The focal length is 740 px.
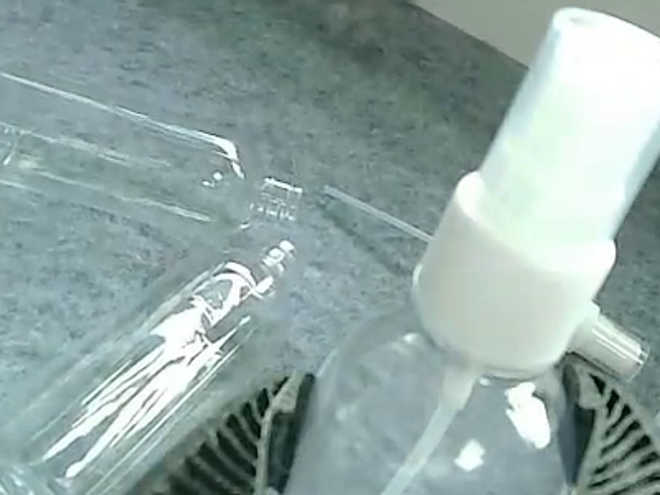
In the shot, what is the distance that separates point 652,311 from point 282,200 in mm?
172

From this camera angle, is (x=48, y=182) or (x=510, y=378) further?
(x=48, y=182)

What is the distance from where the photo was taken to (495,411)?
0.339ft

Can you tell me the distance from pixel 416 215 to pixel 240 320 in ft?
0.34

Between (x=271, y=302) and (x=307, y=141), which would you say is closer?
(x=271, y=302)

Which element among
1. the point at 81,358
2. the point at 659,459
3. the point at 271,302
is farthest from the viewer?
the point at 271,302

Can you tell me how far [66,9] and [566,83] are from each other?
0.36 meters

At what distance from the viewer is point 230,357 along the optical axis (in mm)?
256

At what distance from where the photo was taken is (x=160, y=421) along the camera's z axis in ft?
0.77

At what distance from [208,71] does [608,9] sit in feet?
0.77

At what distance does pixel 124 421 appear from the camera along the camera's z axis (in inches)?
9.09

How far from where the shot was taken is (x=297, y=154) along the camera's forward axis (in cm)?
34.9

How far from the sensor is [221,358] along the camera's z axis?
254 millimetres

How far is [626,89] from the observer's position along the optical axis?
79mm

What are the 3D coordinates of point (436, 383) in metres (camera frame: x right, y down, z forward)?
(0.015, 0.019, 0.105)

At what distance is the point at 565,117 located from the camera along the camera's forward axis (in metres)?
0.08

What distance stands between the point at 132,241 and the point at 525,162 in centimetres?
22.0

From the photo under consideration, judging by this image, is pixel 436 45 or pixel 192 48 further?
pixel 436 45

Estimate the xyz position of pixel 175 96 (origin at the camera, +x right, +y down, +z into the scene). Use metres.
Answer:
(-0.071, -0.071, 0.359)

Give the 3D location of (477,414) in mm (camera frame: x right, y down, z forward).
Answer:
(21, 24, 104)

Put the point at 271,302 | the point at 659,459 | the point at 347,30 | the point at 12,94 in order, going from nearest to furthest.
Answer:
the point at 659,459, the point at 271,302, the point at 12,94, the point at 347,30

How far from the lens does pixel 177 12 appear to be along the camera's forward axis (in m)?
0.42

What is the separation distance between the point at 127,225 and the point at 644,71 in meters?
0.24
